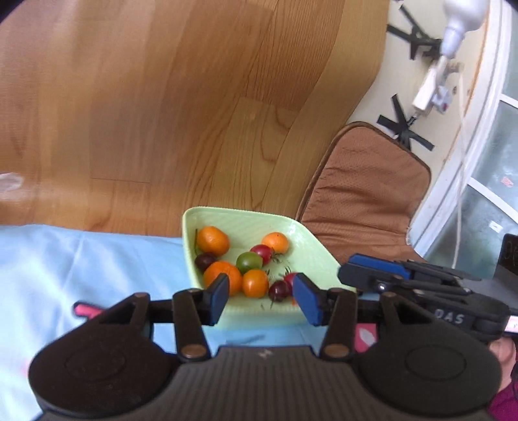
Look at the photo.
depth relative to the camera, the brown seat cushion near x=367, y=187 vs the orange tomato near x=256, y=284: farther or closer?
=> Farther.
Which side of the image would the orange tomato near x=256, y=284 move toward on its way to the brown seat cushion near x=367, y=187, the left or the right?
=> Right.
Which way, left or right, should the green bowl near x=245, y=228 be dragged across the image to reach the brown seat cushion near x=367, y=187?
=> Right.
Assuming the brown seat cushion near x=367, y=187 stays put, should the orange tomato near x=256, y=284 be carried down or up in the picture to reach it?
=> Up.
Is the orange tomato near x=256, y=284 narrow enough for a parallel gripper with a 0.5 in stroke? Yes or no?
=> No.
